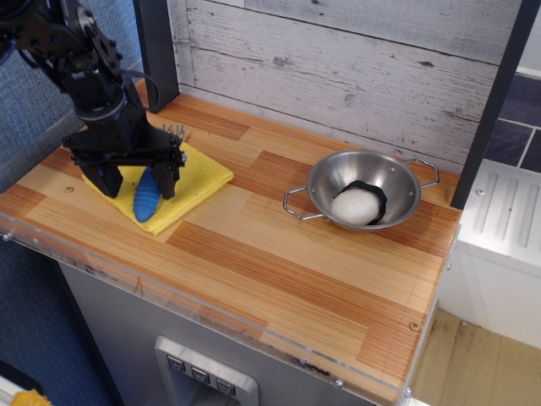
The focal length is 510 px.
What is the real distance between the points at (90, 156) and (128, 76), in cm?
7.9
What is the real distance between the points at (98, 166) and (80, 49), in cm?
13.5
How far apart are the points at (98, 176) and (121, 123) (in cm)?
7.2
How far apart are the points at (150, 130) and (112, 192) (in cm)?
8.0
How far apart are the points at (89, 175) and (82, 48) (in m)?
0.147
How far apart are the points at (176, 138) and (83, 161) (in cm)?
8.6
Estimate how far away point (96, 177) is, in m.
0.447
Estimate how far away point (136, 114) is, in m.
0.422
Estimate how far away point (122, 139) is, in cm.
40.5
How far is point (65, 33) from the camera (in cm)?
29.6
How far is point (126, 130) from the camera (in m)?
0.403
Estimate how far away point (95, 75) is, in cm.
35.6
